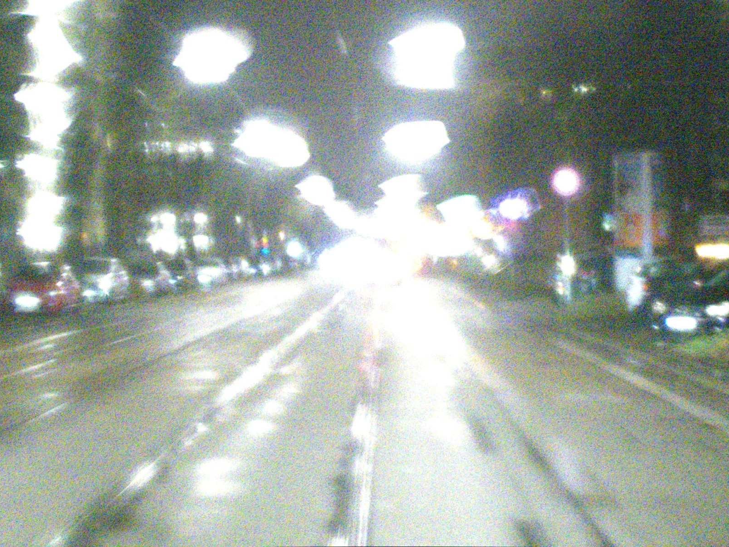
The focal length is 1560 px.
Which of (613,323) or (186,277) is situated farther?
(186,277)

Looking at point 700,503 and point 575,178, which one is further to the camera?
point 575,178

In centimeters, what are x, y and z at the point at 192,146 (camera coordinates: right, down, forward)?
(-640, -470, 5826)

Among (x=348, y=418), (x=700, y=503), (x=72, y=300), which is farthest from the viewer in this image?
(x=72, y=300)

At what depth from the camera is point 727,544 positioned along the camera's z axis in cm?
820

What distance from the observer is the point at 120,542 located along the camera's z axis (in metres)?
8.34

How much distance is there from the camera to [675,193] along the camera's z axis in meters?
39.1

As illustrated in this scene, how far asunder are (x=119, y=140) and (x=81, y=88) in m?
1.95

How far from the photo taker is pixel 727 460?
12116 mm

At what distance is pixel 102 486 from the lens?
10435mm

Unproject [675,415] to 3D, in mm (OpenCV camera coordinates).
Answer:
(2968, 1341, 14863)

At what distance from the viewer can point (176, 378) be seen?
733 inches

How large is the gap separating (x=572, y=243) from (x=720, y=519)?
90.9 ft

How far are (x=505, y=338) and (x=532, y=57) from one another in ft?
21.6

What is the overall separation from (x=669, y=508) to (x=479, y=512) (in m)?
1.22

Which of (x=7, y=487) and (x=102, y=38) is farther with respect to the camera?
(x=102, y=38)

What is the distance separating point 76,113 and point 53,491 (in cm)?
3569

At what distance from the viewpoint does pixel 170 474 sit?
10.7 metres

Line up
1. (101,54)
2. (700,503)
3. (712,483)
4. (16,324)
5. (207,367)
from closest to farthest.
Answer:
(700,503), (712,483), (207,367), (16,324), (101,54)

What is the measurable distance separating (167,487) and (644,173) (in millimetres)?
30641

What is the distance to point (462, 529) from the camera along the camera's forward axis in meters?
8.57

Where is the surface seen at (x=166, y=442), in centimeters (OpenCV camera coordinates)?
(-158, 135, 1254)

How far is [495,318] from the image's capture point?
3671 centimetres
